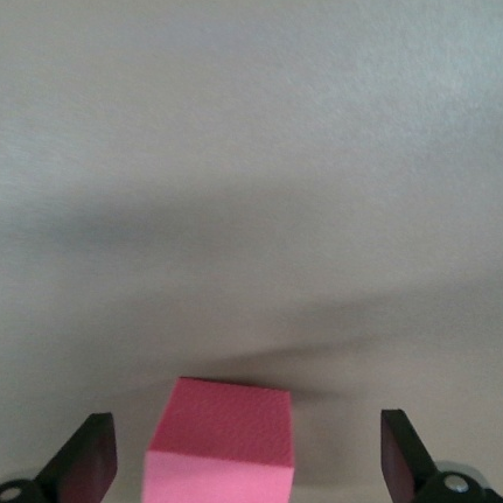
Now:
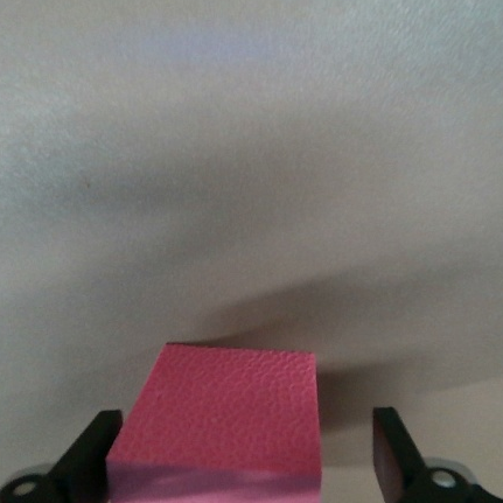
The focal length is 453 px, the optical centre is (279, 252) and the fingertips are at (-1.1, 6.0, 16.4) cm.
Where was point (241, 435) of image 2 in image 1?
[240, 442]
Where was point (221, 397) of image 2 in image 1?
[223, 416]
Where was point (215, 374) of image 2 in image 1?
[217, 400]
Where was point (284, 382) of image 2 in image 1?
[267, 408]
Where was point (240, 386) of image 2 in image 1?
[236, 410]
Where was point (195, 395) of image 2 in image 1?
[204, 413]
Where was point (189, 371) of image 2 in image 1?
[198, 398]
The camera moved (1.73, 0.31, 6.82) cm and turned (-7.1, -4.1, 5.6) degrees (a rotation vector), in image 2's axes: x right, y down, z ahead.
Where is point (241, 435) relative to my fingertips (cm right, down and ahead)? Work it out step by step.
Same point in image 1: (240, 442)
Lens distortion: small
With the camera's turn undone = (240, 442) rotated by (7.1, 4.1, -5.6) degrees = (289, 380)
Disparity in y = 380 - 435 = -55 px
Pixels from centre = 380 - 252 = 128 px
Depth = (focal length · move down - pixels from centre · move ahead) / disparity = (453 · 0.31 - 128 · 6.82) / (-55) = (140.43 - 872.96) / (-55) = -732.53 / (-55) = 13.3 cm
Right of the camera = (x - centre x) · depth / focal length = (241 - 279) · 13.3 / 453 = -1.1 cm
Down from the camera = (y - centre y) · depth / focal length = (435 - 252) · 13.3 / 453 = 5.4 cm
From the fingertips = (right, down, depth) - fingertips = (-1.1, 5.4, 13.3) - (-1.1, 6.0, 16.4) = (0.0, -0.6, -3.1) cm
Would closing now pinch that exact spot? maybe
